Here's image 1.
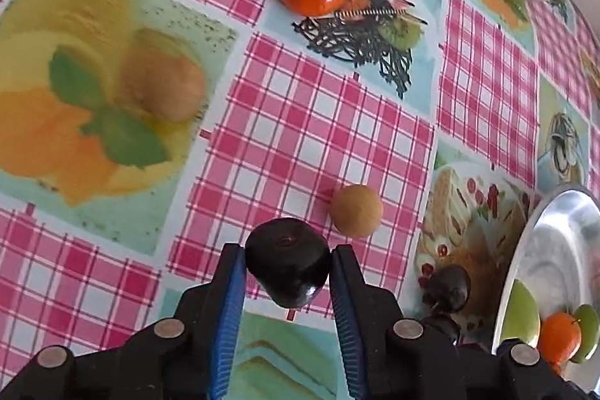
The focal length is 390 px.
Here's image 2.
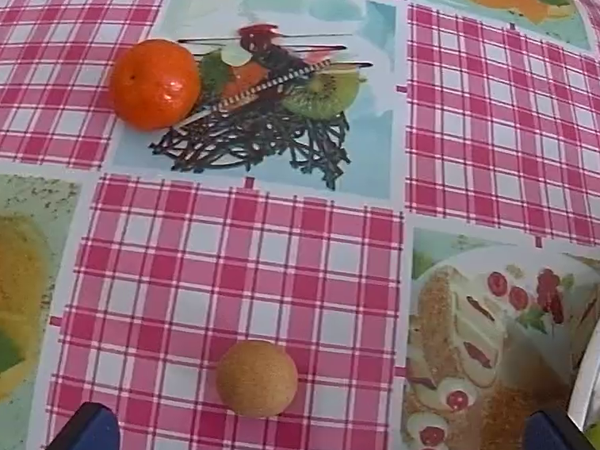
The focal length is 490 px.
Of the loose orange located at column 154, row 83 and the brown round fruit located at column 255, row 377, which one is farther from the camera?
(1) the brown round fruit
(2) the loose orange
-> 2
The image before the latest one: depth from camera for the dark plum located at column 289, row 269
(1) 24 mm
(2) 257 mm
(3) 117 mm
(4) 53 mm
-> 3
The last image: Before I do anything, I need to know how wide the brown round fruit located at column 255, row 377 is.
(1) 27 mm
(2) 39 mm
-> 1
